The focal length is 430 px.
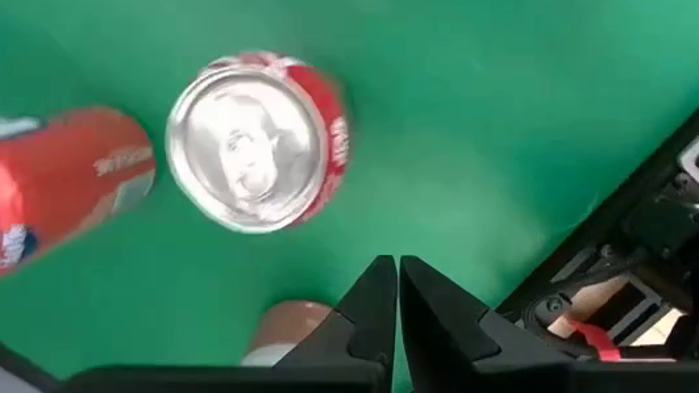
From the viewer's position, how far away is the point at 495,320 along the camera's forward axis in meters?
0.070

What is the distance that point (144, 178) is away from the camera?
25.6 cm

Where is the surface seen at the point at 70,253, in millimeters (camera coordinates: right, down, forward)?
(-193, 39, 300)

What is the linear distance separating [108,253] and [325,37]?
0.677ft

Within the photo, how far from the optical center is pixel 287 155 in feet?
0.460

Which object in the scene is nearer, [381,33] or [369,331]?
[369,331]

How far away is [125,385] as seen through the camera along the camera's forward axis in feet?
0.118

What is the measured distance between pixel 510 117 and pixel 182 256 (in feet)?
0.754

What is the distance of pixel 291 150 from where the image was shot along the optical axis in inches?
5.51

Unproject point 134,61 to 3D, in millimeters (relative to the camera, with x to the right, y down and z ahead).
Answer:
(-127, -80, 258)

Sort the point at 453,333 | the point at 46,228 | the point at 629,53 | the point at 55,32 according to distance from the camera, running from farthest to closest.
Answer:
the point at 55,32 → the point at 629,53 → the point at 46,228 → the point at 453,333

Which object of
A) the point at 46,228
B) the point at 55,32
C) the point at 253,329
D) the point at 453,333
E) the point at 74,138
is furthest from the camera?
the point at 253,329

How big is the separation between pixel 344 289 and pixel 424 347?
215 mm

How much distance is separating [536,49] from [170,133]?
0.655 feet

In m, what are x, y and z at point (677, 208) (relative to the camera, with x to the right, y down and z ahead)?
(0.172, 0.006, 0.216)

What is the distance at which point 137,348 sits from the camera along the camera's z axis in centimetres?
31.8

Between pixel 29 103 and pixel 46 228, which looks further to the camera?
pixel 29 103

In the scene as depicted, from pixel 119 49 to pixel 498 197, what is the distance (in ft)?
0.803

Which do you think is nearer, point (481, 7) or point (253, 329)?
point (481, 7)

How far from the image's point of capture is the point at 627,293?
26.2 centimetres

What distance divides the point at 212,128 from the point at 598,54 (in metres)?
0.214

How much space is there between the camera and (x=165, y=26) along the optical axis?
0.251 m

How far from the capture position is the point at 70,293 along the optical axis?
1.015 ft
